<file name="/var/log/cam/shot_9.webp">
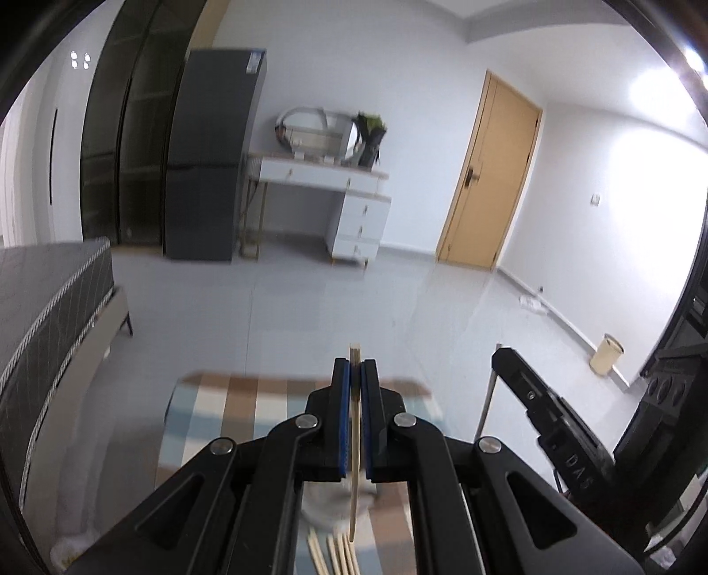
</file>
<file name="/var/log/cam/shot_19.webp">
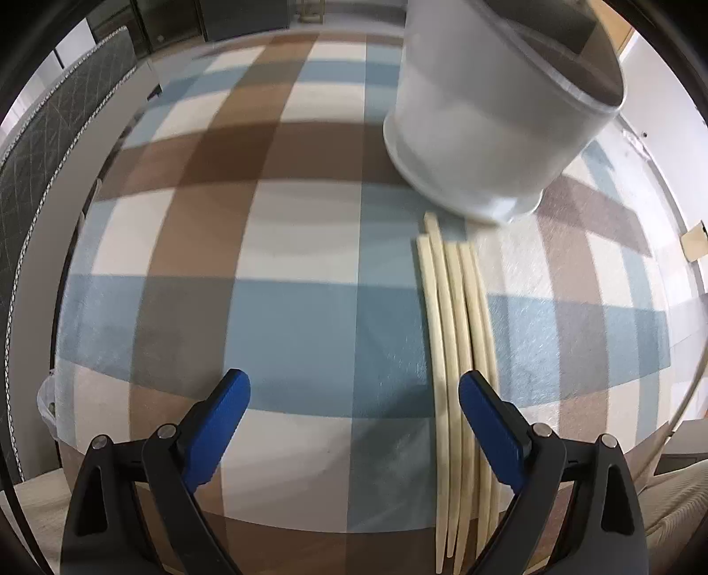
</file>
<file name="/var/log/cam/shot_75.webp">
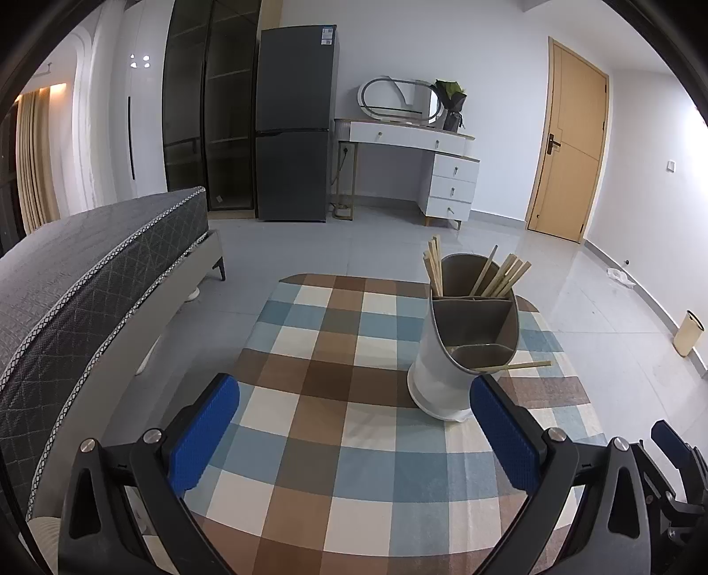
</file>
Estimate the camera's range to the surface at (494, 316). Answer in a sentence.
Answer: The surface at (494, 316) appears at a camera distance of 0.29 meters.
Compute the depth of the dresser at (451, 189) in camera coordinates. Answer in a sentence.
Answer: The depth of the dresser at (451, 189) is 1.70 meters.
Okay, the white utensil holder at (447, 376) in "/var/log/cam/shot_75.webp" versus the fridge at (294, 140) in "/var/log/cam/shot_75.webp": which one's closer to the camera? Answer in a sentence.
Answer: Measured from the camera, the closer of the white utensil holder at (447, 376) in "/var/log/cam/shot_75.webp" and the fridge at (294, 140) in "/var/log/cam/shot_75.webp" is the white utensil holder.
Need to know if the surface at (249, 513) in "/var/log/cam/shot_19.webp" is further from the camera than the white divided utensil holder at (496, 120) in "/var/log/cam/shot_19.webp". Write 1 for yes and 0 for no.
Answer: 1
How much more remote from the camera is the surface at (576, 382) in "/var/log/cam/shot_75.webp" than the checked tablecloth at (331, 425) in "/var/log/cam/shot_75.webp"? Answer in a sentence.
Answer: Taking the checked tablecloth at (331, 425) in "/var/log/cam/shot_75.webp" as the reference, the surface at (576, 382) in "/var/log/cam/shot_75.webp" is farther away by 0.05 meters.
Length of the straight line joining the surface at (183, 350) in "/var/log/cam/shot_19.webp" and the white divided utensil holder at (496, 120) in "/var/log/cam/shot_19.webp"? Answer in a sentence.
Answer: The vector from the surface at (183, 350) in "/var/log/cam/shot_19.webp" to the white divided utensil holder at (496, 120) in "/var/log/cam/shot_19.webp" has a length of 0.18 meters.
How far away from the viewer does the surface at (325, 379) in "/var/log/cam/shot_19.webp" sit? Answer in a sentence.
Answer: Looking through the camera, the surface at (325, 379) in "/var/log/cam/shot_19.webp" is about 0.12 meters away.
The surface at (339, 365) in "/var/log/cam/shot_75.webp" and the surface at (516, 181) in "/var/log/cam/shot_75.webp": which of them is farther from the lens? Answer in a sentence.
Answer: Out of the surface at (339, 365) in "/var/log/cam/shot_75.webp" and the surface at (516, 181) in "/var/log/cam/shot_75.webp", the one further from the camera is the surface at (516, 181) in "/var/log/cam/shot_75.webp".
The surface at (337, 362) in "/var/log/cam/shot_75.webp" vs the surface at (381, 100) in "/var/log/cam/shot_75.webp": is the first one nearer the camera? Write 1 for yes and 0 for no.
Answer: 1
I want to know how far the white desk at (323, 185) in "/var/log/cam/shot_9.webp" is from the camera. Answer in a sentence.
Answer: Measured from the camera, the white desk at (323, 185) in "/var/log/cam/shot_9.webp" is 1.61 meters away.
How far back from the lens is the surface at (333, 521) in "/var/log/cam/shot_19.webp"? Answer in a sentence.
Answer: The distance between the camera and the surface at (333, 521) in "/var/log/cam/shot_19.webp" comes out to 0.10 meters.
